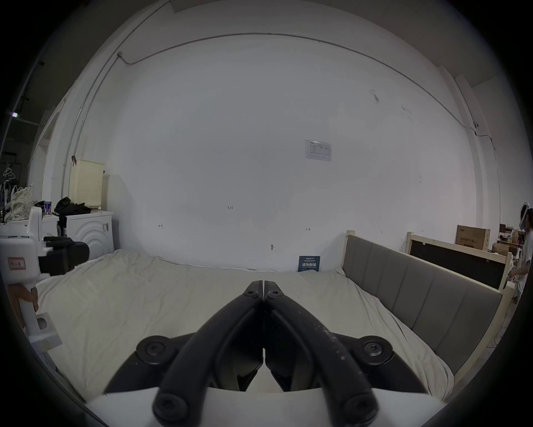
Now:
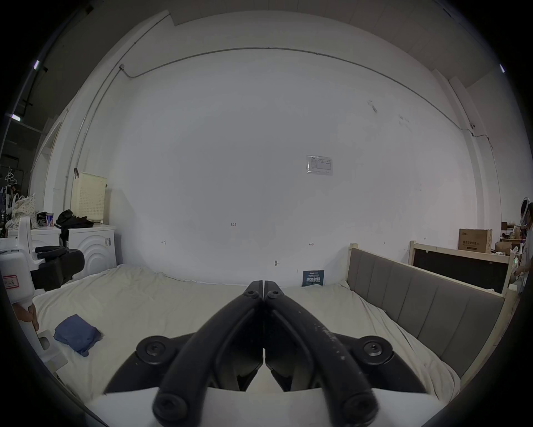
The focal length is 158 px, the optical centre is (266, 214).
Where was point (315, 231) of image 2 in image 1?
[312, 217]
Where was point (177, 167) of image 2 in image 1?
[174, 151]
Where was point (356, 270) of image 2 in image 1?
[352, 257]
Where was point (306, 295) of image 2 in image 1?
[302, 280]
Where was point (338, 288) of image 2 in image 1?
[334, 275]
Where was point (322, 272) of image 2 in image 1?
[318, 258]
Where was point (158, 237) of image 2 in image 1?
[155, 221]
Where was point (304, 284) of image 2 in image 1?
[300, 269]
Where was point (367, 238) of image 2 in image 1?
[364, 226]
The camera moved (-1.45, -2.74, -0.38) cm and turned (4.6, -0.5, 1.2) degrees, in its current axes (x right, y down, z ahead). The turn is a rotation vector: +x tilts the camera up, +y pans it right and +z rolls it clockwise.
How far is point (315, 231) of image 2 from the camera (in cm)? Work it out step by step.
In image 1: (312, 217)
Lens distortion: small
Without the rotation = (312, 217) rotated by (-4.6, 0.5, -1.2) degrees = (314, 229)
Disparity in y = 229 - 231 = -2 px, too small to triangulate
Depth by eye ≈ 120.7 cm
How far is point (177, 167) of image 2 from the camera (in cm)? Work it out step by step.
In image 1: (174, 151)
Lens distortion: too large to triangulate
Depth by eye ≈ 121.9 cm
